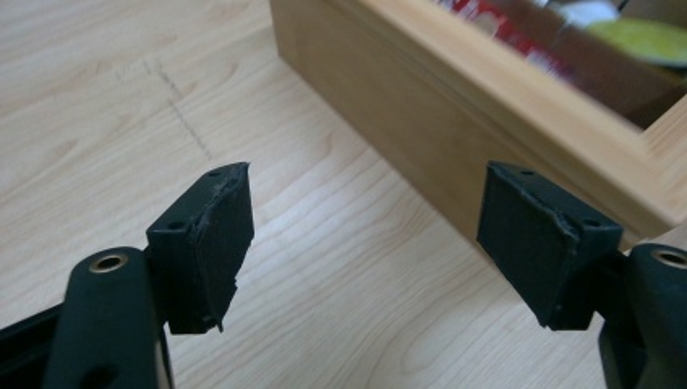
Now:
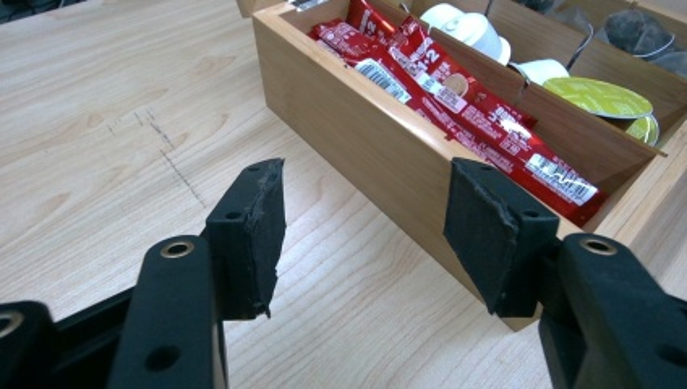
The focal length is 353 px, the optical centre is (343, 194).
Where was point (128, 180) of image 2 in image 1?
[135, 129]
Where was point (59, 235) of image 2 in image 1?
[66, 181]
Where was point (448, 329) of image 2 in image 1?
[456, 294]
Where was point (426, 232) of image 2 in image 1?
[441, 192]
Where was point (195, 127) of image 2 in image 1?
[203, 76]
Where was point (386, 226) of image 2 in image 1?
[397, 184]
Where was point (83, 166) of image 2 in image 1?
[91, 113]
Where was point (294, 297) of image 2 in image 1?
[296, 252]
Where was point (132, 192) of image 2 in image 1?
[138, 140]
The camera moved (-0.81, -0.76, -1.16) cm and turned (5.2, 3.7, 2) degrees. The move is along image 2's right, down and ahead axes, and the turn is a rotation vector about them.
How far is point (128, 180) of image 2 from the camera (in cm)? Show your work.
Same point in image 1: (135, 129)
Lens distortion: small
Corrected for the turn = (135, 129) rotated by (-5.2, -3.7, -2) degrees = (104, 168)
Disparity in x = 104 − 128 = -24 px
Pixels from centre = 104 − 343 = -239 px
Depth = (focal length × move right − pixels from centre × move ahead) ÷ disparity = (353 × (-0.81) − (-239) × (-1.16)) ÷ (-24) = (-285.93 − 277.24) ÷ (-24) = -563.17 ÷ (-24) = 23.5 cm
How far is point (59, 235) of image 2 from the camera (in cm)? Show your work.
Same point in image 1: (66, 181)
Lens distortion: small
Corrected for the turn = (66, 181) rotated by (-5.2, -3.7, -2) degrees = (27, 224)
Disparity in x = 27 − 59 = -32 px
Pixels from centre = 27 − 343 = -316 px
Depth = (focal length × move right − pixels from centre × move ahead) ÷ disparity = (353 × (-0.81) − (-316) × (-1.16)) ÷ (-32) = (-285.93 − 366.56) ÷ (-32) = -652.49 ÷ (-32) = 20.4 cm
